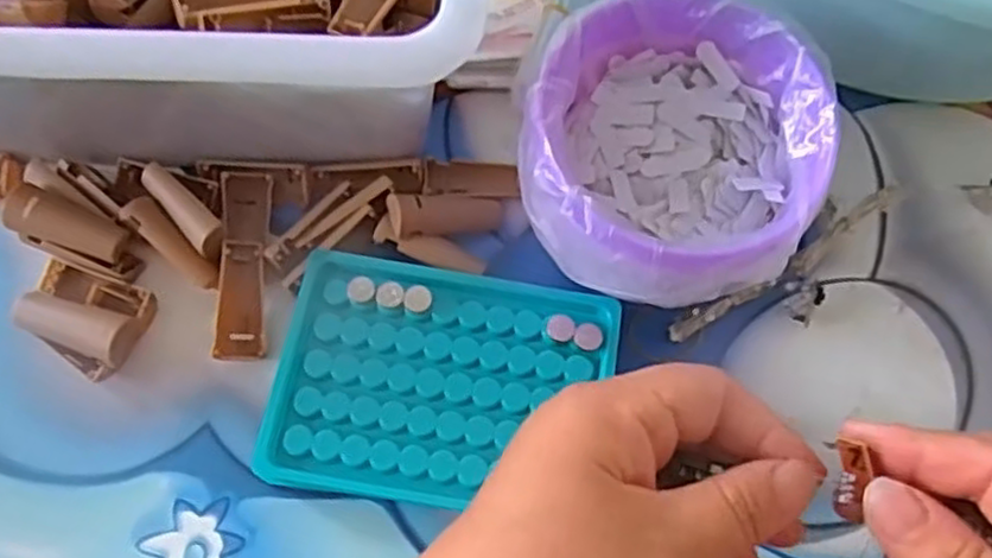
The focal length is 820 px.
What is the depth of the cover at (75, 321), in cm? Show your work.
Edges: (42, 272), (137, 344)
True span ≈ 4.9 cm
Apparent span = √((137 − 42)² + (344 − 272)²) = 119 px
Distance from the camera = focal length × true span ÷ apparent span = 820 × 4.9 ÷ 119 = 33.8 cm
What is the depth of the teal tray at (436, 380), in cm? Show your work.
Edges: (289, 320), (612, 374)
True span ≈ 13.4 cm
Apparent span = √((612 − 289)² + (374 − 320)²) = 327 px
Distance from the camera = focal length × true span ÷ apparent span = 820 × 13.4 ÷ 327 = 33.6 cm
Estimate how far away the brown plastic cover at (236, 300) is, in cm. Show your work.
Edges: (238, 241), (238, 360)
True span ≈ 5.0 cm
Apparent span = 360 − 241 = 119 px
Distance from the camera = focal length × true span ÷ apparent span = 820 × 5.0 ÷ 119 = 34.5 cm
